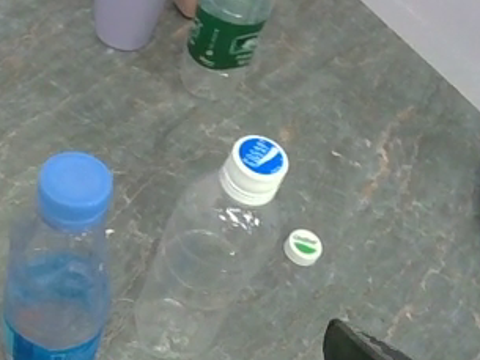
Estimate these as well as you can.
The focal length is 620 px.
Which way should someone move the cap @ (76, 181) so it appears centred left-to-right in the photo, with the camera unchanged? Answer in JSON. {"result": "right"}
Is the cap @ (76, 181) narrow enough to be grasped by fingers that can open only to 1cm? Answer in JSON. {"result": false}
